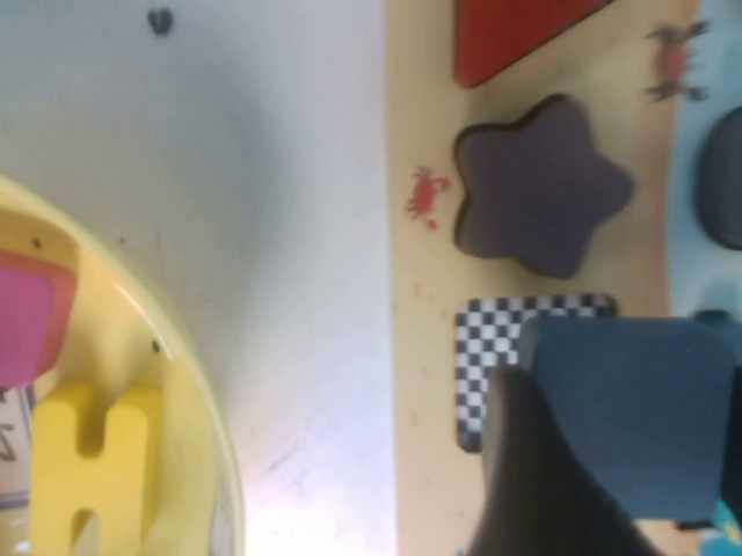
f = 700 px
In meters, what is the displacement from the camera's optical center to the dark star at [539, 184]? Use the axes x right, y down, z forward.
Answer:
(0.035, -0.020, 0.139)
